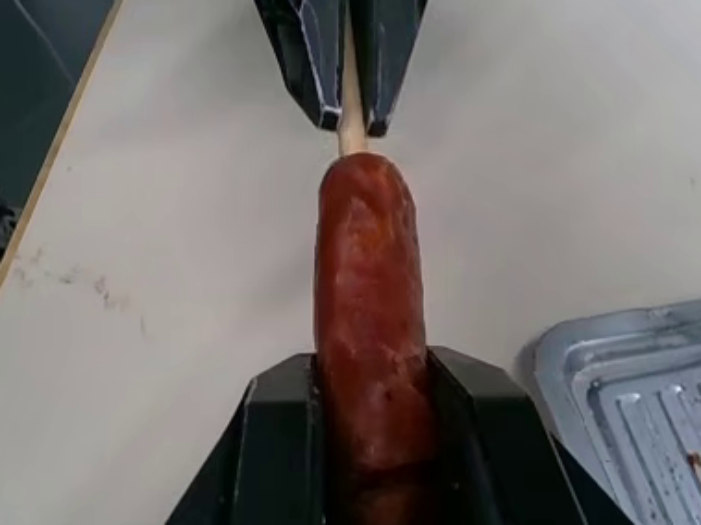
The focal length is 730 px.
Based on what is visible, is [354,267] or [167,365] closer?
[354,267]

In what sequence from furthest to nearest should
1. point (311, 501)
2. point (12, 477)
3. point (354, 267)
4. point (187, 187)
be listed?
point (187, 187) → point (12, 477) → point (354, 267) → point (311, 501)

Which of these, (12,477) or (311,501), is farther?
(12,477)

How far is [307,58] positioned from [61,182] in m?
0.155

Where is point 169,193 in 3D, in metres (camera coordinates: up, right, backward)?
(0.024, -0.062, -0.252)

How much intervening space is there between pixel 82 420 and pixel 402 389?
146mm

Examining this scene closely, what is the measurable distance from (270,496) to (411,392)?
25mm

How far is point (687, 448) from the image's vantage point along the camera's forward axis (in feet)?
0.642

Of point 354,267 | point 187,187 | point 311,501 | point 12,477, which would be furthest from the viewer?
point 187,187

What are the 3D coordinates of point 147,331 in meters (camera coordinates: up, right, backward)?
(-0.021, -0.062, -0.219)

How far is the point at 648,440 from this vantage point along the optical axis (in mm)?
196

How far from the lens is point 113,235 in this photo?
0.239m

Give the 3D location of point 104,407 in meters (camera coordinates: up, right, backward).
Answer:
(-0.041, -0.070, -0.204)

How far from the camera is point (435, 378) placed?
8.6 cm

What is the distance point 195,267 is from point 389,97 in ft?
0.410

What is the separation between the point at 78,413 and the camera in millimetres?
202

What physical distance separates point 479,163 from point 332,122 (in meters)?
0.151

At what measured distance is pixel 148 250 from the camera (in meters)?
0.236

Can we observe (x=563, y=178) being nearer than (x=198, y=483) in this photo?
No

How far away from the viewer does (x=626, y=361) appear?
0.690 ft

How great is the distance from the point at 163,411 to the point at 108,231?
68mm

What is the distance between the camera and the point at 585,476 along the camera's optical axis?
0.068 metres

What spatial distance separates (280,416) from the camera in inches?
2.99
